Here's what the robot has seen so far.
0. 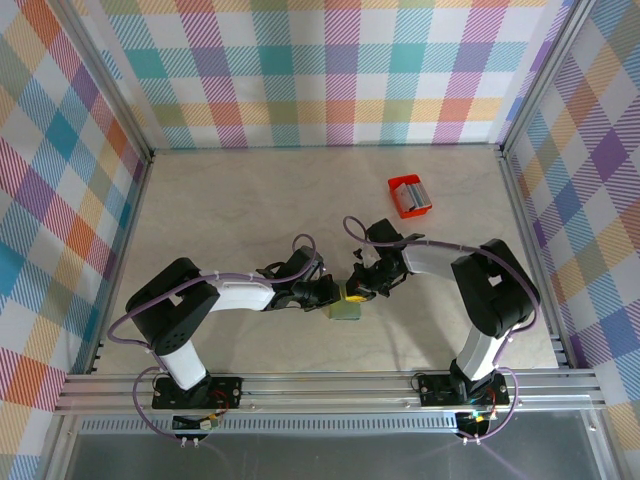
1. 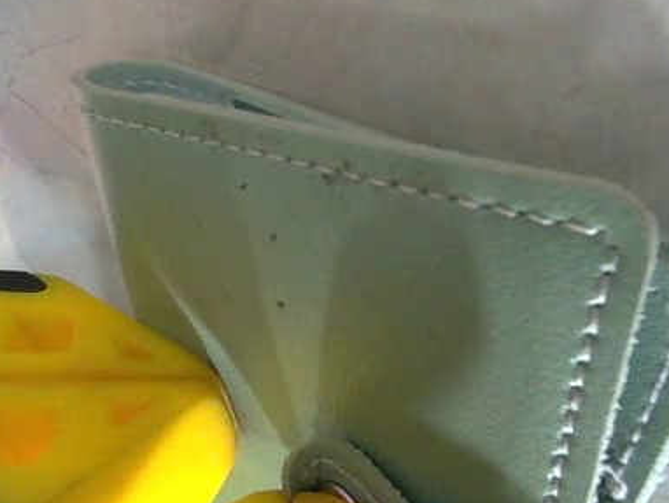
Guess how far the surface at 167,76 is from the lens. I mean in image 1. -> 0.092 metres
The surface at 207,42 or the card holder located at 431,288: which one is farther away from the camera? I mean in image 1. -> The surface at 207,42
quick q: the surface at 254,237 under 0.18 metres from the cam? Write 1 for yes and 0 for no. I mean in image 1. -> 1
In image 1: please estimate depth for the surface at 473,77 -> 0.069 metres
